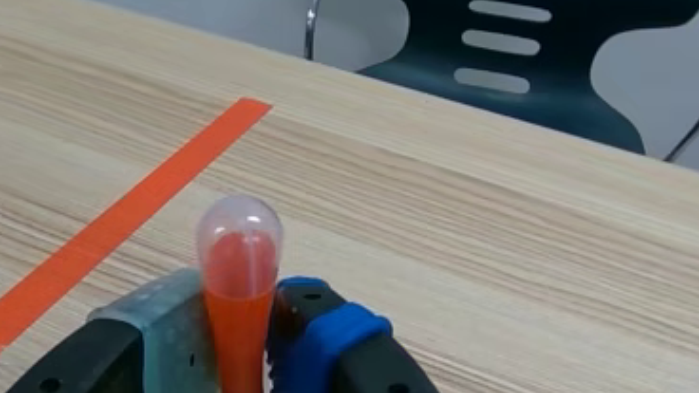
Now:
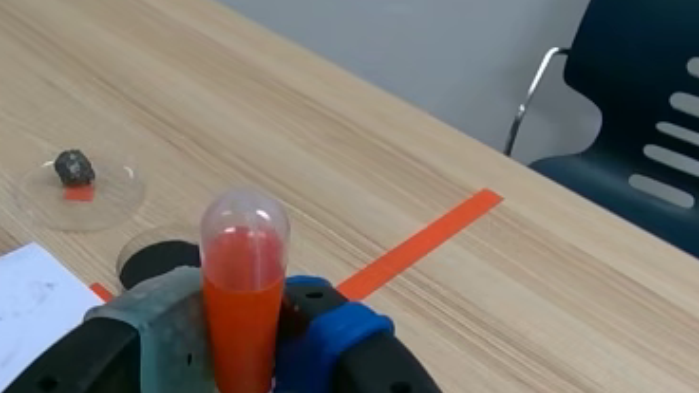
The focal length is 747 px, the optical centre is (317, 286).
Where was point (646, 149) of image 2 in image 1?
[465, 36]
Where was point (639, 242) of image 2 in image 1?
[475, 125]
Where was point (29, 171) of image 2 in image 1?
out of view
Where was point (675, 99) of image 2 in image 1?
out of view
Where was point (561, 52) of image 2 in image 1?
out of view
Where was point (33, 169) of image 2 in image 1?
out of view
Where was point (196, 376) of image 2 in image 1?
on the gripper
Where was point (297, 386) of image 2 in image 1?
on the gripper
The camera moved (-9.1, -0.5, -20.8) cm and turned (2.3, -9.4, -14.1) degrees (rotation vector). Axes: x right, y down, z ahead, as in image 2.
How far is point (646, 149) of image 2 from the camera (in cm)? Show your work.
Same point in image 1: (465, 36)
Lens distortion: small
Without the rotation = (465, 36) rotated by (-2.3, 9.4, 14.1) degrees = (651, 117)
Parallax in y = 117 - 149 = -32 px
Pixels from centre = 117 - 286 = -169 px
Depth = (focal length × move down - pixels from centre × move ahead) / parallax = (747 × (-0.5) - (-169) × (-20.8)) / (-32) = (-373.5 - 3515.2) / (-32) = -3888.7 / (-32) = 121.5 cm
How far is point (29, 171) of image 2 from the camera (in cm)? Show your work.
Same point in image 1: out of view, so can't triangulate
Depth ≈ 55.4 cm
